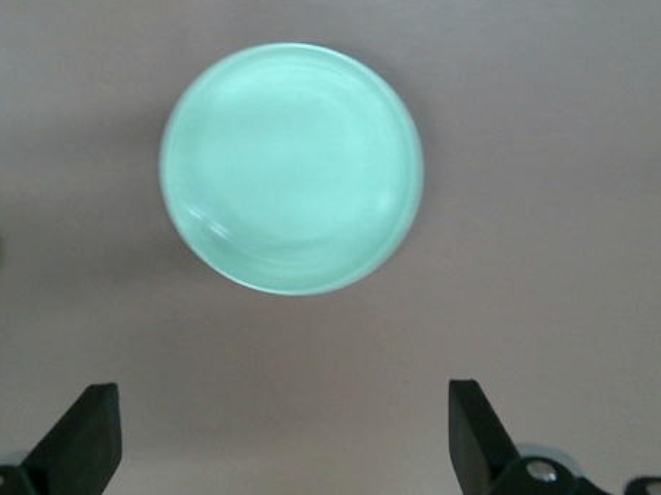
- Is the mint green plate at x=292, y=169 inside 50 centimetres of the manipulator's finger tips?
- Yes.
